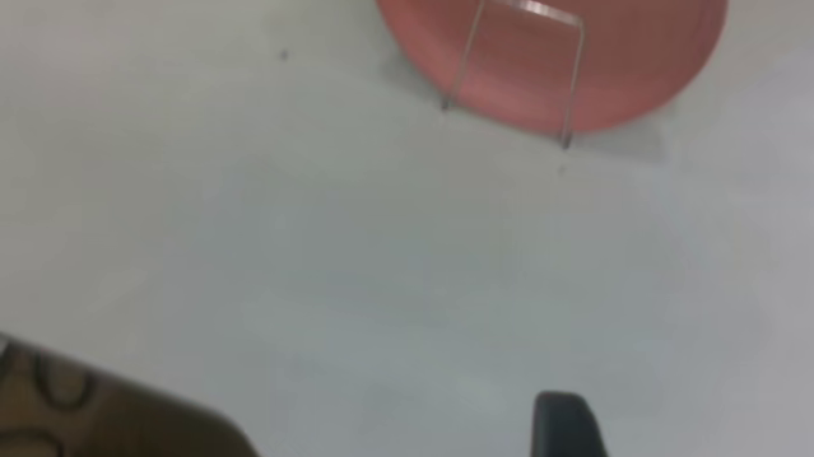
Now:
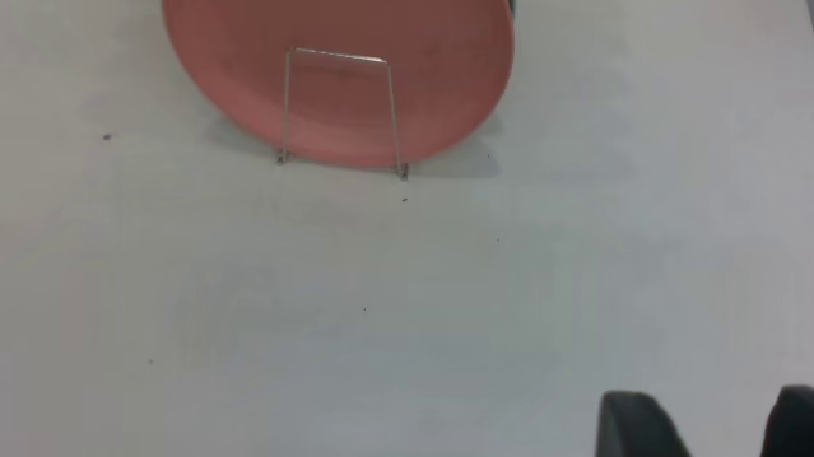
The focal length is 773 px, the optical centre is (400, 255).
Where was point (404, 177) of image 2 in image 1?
[566, 147]
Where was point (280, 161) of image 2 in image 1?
[445, 108]
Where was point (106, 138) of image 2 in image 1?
[282, 55]
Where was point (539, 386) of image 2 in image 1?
[669, 385]
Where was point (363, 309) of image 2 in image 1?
[503, 271]
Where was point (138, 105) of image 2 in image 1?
[318, 27]
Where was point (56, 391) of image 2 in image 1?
[203, 287]
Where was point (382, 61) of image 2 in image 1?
[576, 23]
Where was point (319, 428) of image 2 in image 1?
[440, 376]
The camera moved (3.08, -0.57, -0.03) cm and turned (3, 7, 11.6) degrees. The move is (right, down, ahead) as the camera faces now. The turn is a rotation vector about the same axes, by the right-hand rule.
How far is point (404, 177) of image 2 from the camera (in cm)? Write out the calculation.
Same point in image 1: (566, 147)
Lens distortion: small
Corrected for the turn = (566, 147) rotated by (-3, -7, -11.6) degrees = (449, 168)
Disparity in x = 449 − 404 = 45 px
Pixels from centre = 449 − 400 = 49 px
Depth = (focal length × move right − pixels from centre × move ahead) ÷ disparity = (773 × 3.08 − 49 × (-0.03)) ÷ 45 = (2380.84 − (-1.47)) ÷ 45 = 2382.31 ÷ 45 = 52.9 cm
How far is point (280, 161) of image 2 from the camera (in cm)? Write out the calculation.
Same point in image 1: (445, 108)
Lens distortion: small
Corrected for the turn = (445, 108) rotated by (-3, -7, -11.6) degrees = (325, 153)
Disparity in x = 325 − 280 = 45 px
Pixels from centre = 325 − 400 = -75 px
Depth = (focal length × move right − pixels from centre × move ahead) ÷ disparity = (773 × 3.08 − (-75) × (-0.03)) ÷ 45 = (2380.84 − 2.25) ÷ 45 = 2378.59 ÷ 45 = 52.9 cm
